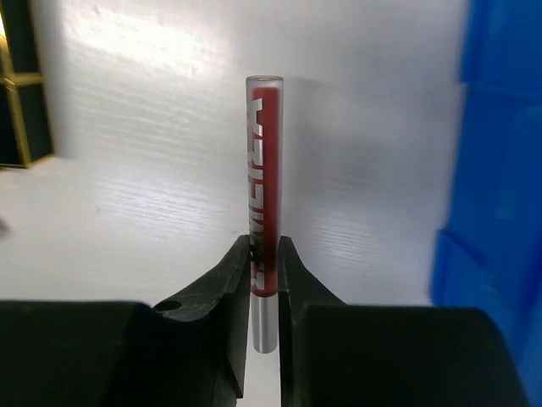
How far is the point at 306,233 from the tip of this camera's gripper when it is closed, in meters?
0.04

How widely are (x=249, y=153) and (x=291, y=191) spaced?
2.27 inches

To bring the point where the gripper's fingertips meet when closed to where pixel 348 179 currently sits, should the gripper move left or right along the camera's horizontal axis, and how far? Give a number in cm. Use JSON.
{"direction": "right", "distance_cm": 4.3}

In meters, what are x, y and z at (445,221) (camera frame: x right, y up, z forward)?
(0.096, -0.012, 0.189)

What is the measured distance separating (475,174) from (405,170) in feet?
0.11

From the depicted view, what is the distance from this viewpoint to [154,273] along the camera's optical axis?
19.3cm

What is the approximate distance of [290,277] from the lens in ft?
0.31

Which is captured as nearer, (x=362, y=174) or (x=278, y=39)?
(x=278, y=39)

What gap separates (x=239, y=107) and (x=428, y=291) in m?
0.16

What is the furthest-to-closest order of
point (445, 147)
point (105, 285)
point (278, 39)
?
point (105, 285) → point (445, 147) → point (278, 39)

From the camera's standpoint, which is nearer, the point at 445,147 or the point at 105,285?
the point at 445,147

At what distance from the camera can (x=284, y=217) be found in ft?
0.60

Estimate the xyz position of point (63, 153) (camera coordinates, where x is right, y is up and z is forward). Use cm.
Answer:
(-10.6, 2.4, 16.2)

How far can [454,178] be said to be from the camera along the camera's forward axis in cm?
17.9

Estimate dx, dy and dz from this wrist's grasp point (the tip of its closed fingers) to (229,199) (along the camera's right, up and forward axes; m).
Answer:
(-0.020, 0.020, 0.028)

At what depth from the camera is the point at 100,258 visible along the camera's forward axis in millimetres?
187

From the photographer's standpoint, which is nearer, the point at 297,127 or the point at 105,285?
the point at 297,127

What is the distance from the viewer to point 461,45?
15.3 centimetres

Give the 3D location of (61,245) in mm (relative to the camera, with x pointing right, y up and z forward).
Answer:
(-120, -25, 182)

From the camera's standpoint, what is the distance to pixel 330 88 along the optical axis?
0.16 metres

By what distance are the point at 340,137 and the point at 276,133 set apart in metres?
0.06

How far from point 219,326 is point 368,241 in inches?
5.50

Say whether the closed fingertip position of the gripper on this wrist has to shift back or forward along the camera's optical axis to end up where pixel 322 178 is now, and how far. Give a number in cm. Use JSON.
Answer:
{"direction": "forward", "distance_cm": 2.6}

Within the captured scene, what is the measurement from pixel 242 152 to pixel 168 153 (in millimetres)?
37

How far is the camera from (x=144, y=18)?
5.56 inches

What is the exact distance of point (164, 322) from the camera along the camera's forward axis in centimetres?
4.2

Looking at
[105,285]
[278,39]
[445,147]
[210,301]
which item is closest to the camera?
[210,301]
